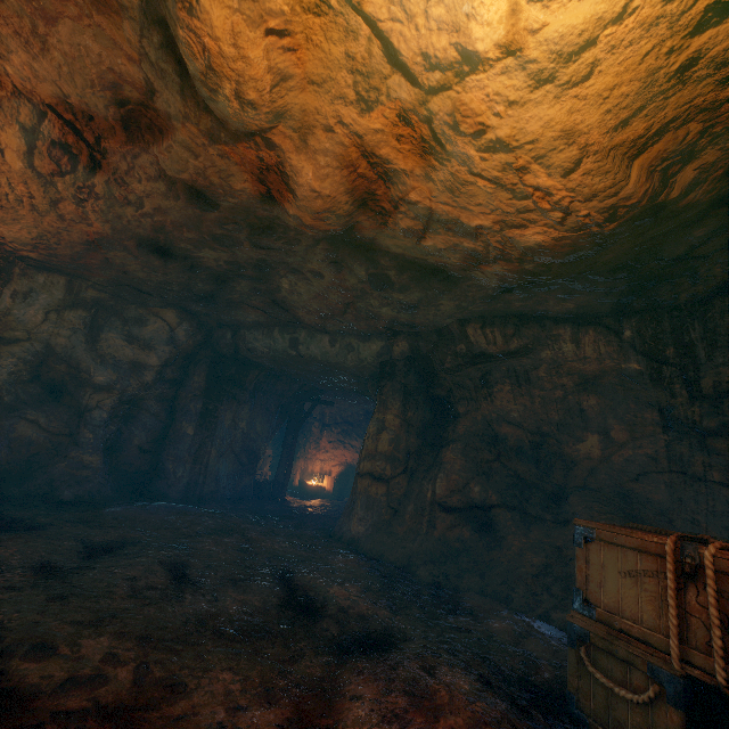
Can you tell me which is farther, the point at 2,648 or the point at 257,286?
the point at 257,286

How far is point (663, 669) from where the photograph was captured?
2.81 m

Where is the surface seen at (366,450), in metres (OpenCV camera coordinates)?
(0.04, 2.12, 8.98)

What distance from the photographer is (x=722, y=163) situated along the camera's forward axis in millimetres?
3305

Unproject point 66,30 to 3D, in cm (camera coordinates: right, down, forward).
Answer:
(-264, -297, 323)

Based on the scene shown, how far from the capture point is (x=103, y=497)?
348 inches

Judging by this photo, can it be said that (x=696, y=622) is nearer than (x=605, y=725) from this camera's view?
Yes

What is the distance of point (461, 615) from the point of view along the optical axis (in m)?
5.49

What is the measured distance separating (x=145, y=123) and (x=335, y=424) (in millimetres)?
16555

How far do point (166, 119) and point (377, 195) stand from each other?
7.72 feet

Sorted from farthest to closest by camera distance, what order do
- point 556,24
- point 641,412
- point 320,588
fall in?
1. point 641,412
2. point 320,588
3. point 556,24

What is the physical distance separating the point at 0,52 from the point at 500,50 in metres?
4.85

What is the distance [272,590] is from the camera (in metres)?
5.00

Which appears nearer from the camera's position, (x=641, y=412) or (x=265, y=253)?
(x=265, y=253)

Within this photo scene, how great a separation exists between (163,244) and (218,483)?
7.74 m

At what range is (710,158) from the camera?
3225mm

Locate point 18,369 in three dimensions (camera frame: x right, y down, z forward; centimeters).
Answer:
(-815, 12, 859)

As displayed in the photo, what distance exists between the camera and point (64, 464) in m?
8.45

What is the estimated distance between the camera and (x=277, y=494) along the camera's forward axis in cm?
1415

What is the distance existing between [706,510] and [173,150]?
928 cm

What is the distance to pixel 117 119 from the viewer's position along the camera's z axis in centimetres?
403

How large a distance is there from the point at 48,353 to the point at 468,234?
996 cm

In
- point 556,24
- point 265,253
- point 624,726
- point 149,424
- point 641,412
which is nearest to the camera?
point 556,24
